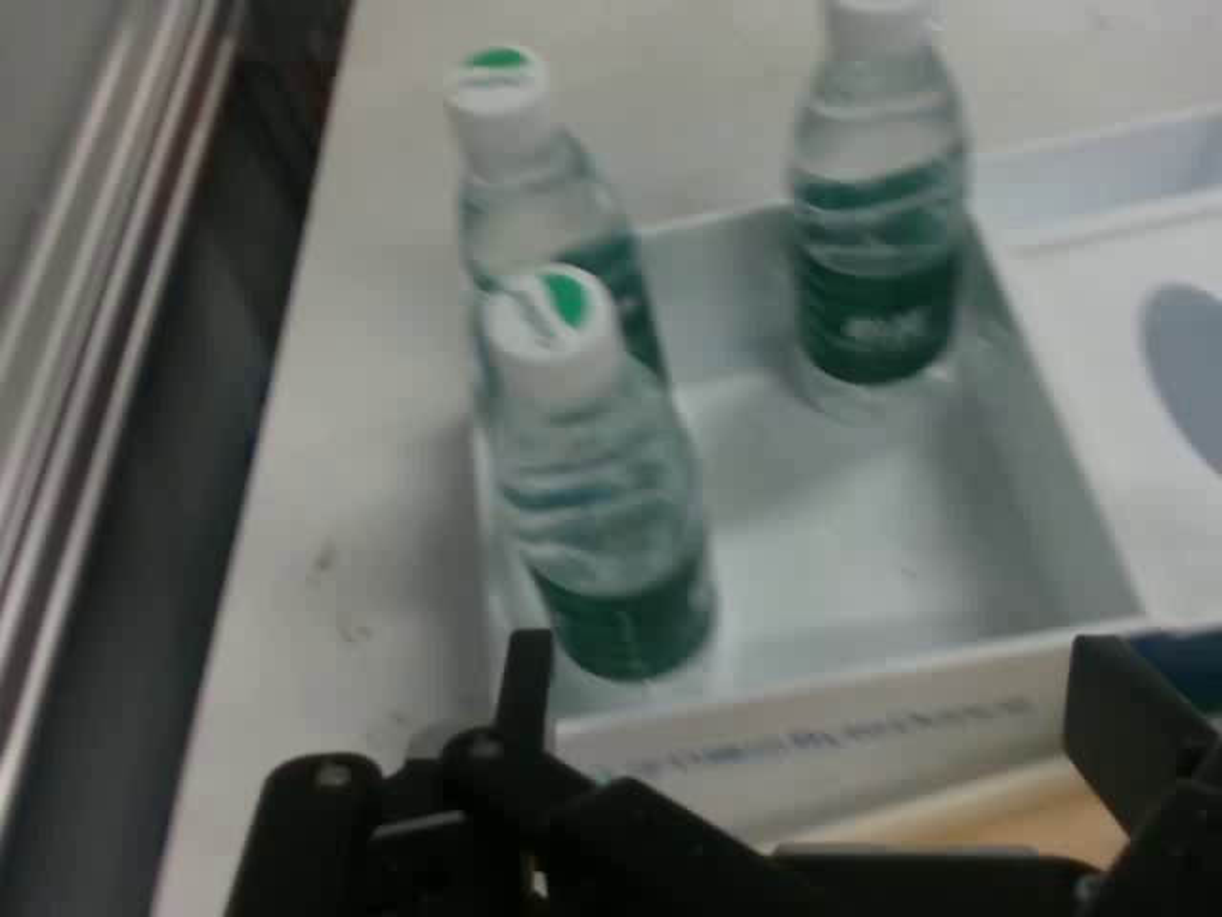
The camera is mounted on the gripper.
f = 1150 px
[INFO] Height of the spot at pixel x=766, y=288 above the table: 3.6 cm.
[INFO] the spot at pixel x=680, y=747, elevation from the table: 5.6 cm.
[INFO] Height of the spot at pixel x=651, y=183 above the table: 0.0 cm.
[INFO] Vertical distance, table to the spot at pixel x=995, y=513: 0.0 cm.
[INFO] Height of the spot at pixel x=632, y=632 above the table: 7.1 cm.
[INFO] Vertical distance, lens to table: 40.0 cm.
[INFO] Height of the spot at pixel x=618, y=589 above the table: 9.9 cm.
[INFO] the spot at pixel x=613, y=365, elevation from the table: 17.7 cm.
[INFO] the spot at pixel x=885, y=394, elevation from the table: 2.8 cm.
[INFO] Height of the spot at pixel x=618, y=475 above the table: 14.3 cm.
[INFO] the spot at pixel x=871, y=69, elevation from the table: 16.8 cm.
